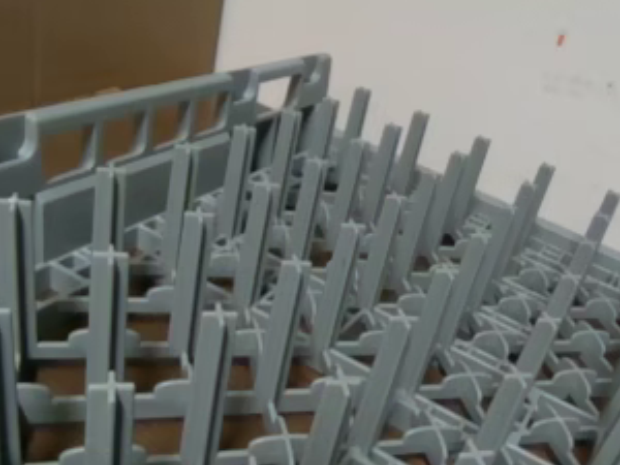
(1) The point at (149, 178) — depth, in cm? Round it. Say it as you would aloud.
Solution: forty-three centimetres
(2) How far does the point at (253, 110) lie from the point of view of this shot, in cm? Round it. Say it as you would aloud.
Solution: fifty-one centimetres
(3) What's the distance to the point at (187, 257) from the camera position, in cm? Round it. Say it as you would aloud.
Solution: thirty-three centimetres
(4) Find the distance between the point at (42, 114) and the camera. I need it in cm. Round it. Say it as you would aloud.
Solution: thirty-six centimetres
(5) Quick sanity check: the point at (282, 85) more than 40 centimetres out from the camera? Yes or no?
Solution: yes
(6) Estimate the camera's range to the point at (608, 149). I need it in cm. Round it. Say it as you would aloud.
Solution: fifty-five centimetres
